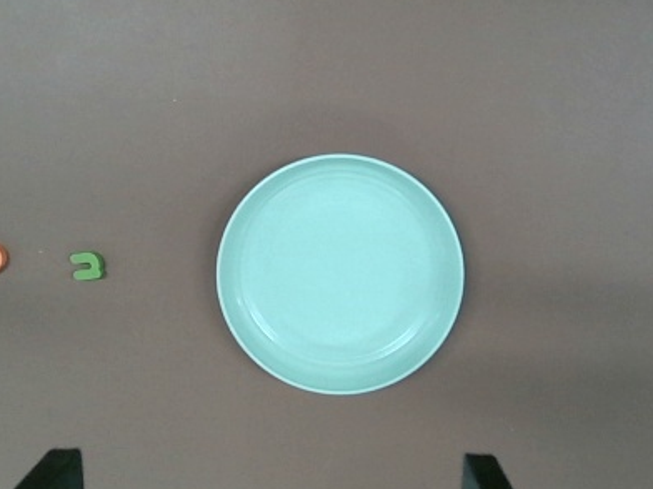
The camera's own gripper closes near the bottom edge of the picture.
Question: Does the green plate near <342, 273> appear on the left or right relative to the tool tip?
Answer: Right.

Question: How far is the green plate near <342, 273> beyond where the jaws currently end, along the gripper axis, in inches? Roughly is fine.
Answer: Around 15 inches.

